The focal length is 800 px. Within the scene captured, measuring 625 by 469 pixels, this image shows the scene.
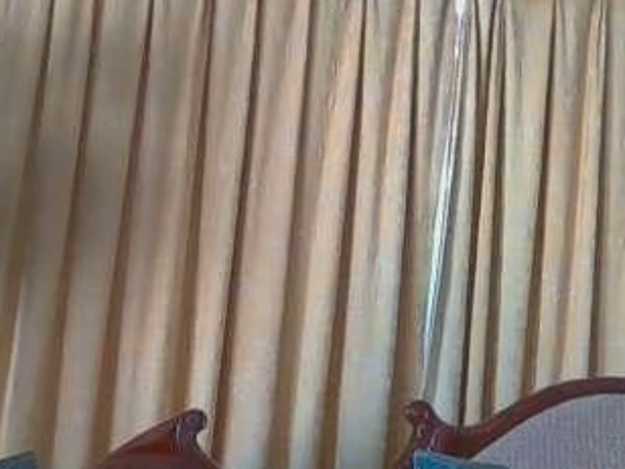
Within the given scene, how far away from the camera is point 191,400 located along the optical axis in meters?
2.449

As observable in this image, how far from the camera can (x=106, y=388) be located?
8.099ft

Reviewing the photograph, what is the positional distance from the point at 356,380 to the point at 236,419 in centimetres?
39.5

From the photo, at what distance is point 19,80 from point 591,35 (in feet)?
6.195

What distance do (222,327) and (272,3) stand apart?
1076 mm

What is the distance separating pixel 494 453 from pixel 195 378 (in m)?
0.935

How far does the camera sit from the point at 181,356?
249.6 centimetres

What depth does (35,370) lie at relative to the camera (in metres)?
2.435

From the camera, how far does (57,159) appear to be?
251.2cm

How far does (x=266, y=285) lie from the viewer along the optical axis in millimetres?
2538

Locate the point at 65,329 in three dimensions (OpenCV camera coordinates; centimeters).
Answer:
(-78.7, 30.4, 246.0)

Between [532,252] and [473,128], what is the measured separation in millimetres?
443

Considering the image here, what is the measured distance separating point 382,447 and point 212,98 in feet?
4.051

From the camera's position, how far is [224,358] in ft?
8.268

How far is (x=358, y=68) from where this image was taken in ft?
8.804

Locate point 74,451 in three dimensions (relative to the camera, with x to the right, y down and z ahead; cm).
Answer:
(-75.1, 68.8, 241.3)

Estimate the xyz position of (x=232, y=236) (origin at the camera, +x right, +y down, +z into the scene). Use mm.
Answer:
(-260, 8, 2551)

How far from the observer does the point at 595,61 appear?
282.5 cm
